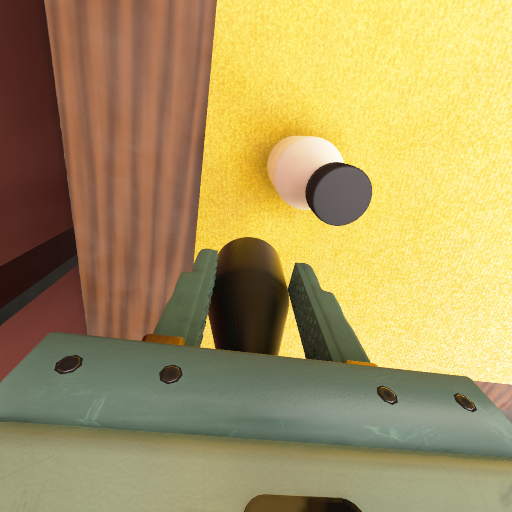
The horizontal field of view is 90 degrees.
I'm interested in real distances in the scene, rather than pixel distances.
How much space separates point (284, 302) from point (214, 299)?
40mm

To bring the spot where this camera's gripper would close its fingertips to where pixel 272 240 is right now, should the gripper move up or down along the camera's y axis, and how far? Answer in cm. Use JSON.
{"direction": "up", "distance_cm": 2.9}

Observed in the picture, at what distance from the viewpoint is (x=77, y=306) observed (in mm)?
1170

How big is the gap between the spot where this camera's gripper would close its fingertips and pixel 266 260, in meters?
0.013

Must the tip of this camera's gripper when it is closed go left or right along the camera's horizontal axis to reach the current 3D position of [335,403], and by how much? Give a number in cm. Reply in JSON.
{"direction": "right", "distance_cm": 1.8}

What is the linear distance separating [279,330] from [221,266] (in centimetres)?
5.6

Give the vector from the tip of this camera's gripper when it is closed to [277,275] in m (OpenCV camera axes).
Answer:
(0.014, 0.003, 0.001)

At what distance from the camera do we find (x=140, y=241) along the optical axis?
1.071ft

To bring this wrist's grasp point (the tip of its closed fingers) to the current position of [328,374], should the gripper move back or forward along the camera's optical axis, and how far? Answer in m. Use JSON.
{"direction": "back", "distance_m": 0.090}

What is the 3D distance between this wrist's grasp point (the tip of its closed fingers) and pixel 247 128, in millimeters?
184

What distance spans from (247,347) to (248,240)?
88 millimetres

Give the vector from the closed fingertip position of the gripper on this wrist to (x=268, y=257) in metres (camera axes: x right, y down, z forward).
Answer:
(0.009, -0.008, 0.014)

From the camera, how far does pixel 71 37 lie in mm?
236

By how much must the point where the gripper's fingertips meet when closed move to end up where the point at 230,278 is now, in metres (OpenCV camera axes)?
(-0.013, 0.004, -0.010)

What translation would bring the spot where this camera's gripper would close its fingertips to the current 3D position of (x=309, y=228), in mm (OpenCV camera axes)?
(68, -43, 167)

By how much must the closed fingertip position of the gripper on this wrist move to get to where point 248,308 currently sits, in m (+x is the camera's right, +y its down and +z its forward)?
(-0.003, 0.017, -0.027)

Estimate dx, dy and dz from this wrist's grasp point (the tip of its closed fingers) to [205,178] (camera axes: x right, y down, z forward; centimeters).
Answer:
(-5.6, -9.7, 13.5)

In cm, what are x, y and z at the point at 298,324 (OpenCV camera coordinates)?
(2.1, 3.4, 12.7)

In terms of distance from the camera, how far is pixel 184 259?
1.115ft

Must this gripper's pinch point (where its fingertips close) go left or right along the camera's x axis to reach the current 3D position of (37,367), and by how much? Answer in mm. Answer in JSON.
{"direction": "left", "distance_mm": 43}
